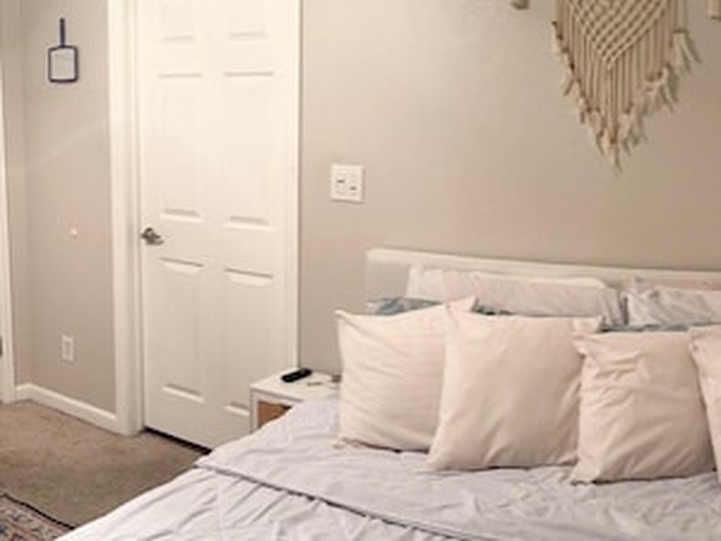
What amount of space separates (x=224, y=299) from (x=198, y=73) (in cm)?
92

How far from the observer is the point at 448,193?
9.83 ft

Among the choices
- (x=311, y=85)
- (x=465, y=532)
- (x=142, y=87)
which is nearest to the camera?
(x=465, y=532)

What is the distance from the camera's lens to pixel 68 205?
4.21m

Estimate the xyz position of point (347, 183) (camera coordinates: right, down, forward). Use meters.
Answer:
(-0.04, -0.31, 3.21)

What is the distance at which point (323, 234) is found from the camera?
3310 mm

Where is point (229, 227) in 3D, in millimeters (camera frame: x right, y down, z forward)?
(-517, -176, 3626)

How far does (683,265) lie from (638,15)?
758 millimetres

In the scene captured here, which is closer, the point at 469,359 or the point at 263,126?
the point at 469,359

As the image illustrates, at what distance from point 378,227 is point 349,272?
21 centimetres

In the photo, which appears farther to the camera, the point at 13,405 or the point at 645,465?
the point at 13,405

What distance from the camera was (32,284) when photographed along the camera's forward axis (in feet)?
14.9

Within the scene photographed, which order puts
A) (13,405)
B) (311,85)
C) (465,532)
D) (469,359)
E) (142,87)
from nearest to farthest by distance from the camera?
(465,532), (469,359), (311,85), (142,87), (13,405)

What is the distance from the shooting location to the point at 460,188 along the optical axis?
2.97 m

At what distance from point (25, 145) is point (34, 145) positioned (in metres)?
0.09

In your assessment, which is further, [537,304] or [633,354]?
[537,304]

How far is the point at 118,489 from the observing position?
3532 millimetres

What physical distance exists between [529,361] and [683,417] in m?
0.38

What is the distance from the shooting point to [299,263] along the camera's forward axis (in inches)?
133

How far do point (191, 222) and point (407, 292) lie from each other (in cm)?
126

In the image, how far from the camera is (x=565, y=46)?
2.70 metres

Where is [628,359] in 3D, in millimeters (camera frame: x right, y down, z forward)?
(638, 210, 2093)

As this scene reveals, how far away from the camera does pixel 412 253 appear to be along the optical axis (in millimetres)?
3016
